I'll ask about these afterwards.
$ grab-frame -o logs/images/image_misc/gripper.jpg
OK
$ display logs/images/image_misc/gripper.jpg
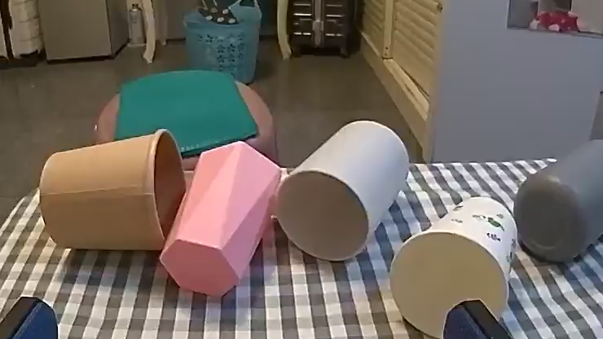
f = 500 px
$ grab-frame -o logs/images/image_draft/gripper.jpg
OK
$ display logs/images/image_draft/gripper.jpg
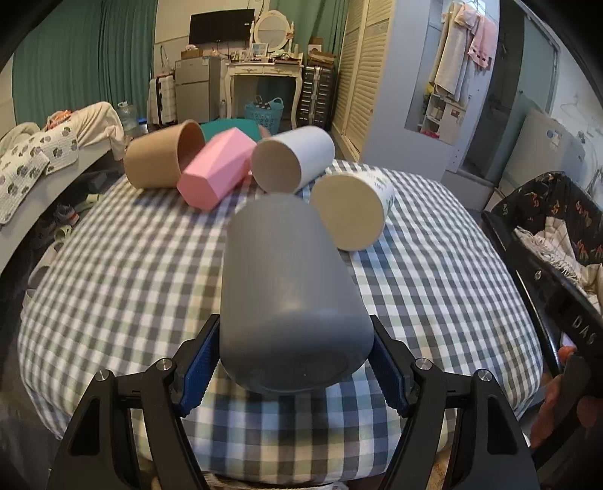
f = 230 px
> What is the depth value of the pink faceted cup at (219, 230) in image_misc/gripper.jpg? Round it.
12 inches.
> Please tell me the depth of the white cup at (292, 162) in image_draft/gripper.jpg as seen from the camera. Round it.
9 inches.
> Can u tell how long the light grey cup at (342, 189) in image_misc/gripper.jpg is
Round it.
4 inches.
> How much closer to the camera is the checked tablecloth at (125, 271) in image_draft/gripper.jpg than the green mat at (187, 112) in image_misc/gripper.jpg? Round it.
21 inches.
